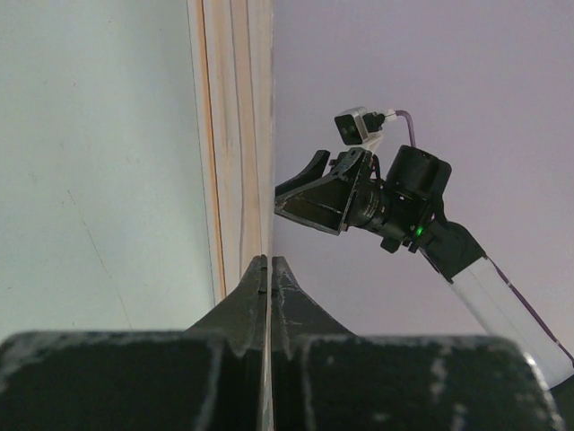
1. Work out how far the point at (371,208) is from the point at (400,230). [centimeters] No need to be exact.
Somewhere around 5 cm.
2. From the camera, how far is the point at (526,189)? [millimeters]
Roughly 674 mm.
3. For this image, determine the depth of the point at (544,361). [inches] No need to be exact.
The depth is 18 in.
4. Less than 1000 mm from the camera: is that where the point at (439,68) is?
Yes
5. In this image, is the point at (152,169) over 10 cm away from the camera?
Yes
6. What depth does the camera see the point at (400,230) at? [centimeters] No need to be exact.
Approximately 49 cm.
